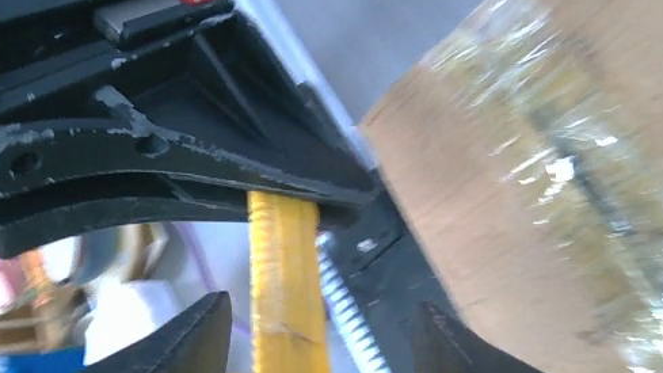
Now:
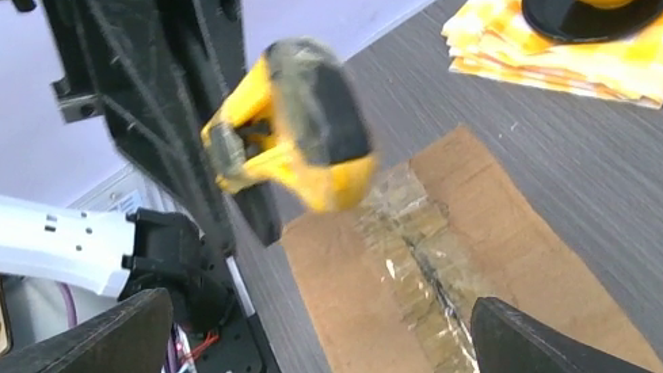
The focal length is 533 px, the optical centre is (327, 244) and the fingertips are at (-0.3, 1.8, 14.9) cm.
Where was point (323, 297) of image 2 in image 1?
[433, 213]
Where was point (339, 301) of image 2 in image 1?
[455, 217]
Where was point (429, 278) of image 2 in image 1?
[573, 179]
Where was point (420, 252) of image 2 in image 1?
[556, 139]
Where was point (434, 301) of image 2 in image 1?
[584, 214]
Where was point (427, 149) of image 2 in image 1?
out of view
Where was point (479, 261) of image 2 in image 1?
[652, 135]
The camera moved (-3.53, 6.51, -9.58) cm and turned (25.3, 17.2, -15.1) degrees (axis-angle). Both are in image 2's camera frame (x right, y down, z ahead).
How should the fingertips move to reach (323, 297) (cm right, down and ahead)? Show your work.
Match in image 1: (433, 213)
Lens distortion: small
With the camera's turn undone = (433, 213) rotated by (-25.3, -17.2, 15.1) degrees = (244, 466)
Shift in y = 466 - 297 = 169 px
Pixels from centre = 466 - 244 = 222 px
Depth = (focal length * move down - pixels from centre * move ahead) / shift = (533 * 6.51 - 222 * (-9.58)) / 169 = (3469.83 - (-2126.76)) / 169 = 5596.59 / 169 = 33.1 cm
Right of the camera = (x - centre x) * depth / focal length = (323 - 327) * 33.1 / 533 = -0.2 cm
Down from the camera = (y - centre y) * depth / focal length = (297 - 244) * 33.1 / 533 = 3.3 cm
From the fingertips = (right, down, depth) - fingertips = (-0.2, 3.3, 33.1) - (-0.3, 1.8, 14.9) = (0.1, 1.5, 18.2) cm
If I closed now, would that point be between the fingertips? no
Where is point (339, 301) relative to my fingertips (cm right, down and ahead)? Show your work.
Match in image 1: (455, 217)
Lens distortion: small
With the camera's turn undone = (455, 217) rotated by (-25.3, -17.2, 15.1) degrees = (265, 476)
Shift in y = 476 - 301 = 175 px
Pixels from centre = 476 - 244 = 232 px
Depth = (focal length * move down - pixels from centre * move ahead) / shift = (533 * 6.51 - 232 * (-9.58)) / 175 = (3469.83 - (-2222.56)) / 175 = 5692.39 / 175 = 32.5 cm
Right of the camera = (x - centre x) * depth / focal length = (339 - 327) * 32.5 / 533 = 0.7 cm
Down from the camera = (y - centre y) * depth / focal length = (301 - 244) * 32.5 / 533 = 3.5 cm
From the fingertips = (right, down, depth) - fingertips = (0.7, 3.5, 32.5) - (-0.3, 1.8, 14.9) = (1.0, 1.7, 17.6) cm
If I closed now, would that point be between the fingertips? no
